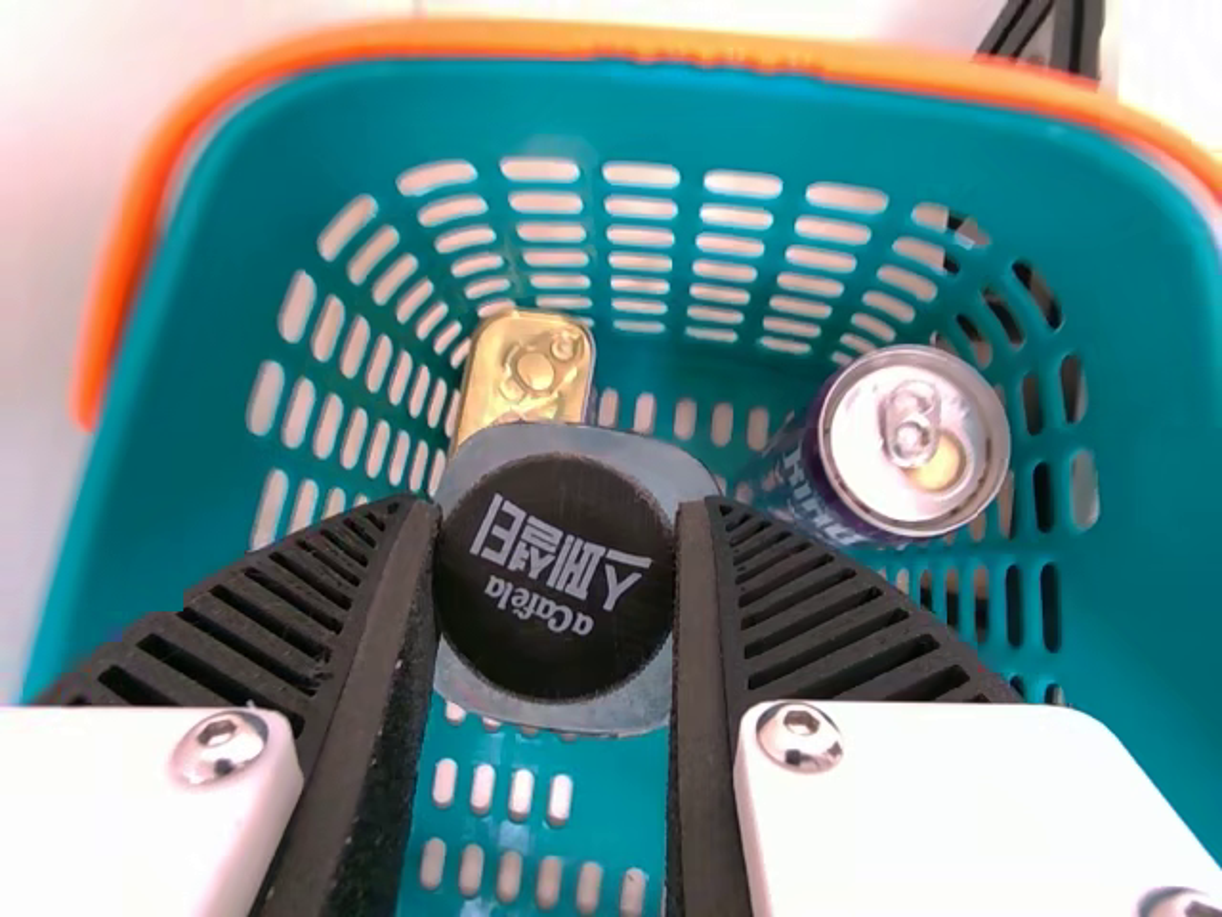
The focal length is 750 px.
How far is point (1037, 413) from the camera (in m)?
0.228
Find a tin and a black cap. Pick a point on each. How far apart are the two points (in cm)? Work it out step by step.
Tin: pixel (531, 358), depth ≈ 32.4 cm
Black cap: pixel (554, 568), depth ≈ 11.5 cm
Gap in the image plane ≈ 6.2 cm
Depth gap = 32.4 - 11.5 = 20.9 cm
Distance = √(gap in the image plane² + depth gap²) = √(6.2² + 20.9²) = 21.8 cm
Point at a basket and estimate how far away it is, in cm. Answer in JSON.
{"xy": [757, 211], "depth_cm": 26.0}
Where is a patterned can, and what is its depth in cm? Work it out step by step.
Position in the image: (898, 453)
Edges: (819, 392), (958, 526)
Size in pixels = √((958 - 819)² + (526 - 392)²) = 193 px
Physical size ≈ 5.3 cm
Distance from the camera = focal length · physical size / size in pixels = 750 · 5.3 / 193 = 20.6 cm
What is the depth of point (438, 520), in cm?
11.8
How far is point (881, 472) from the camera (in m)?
0.210
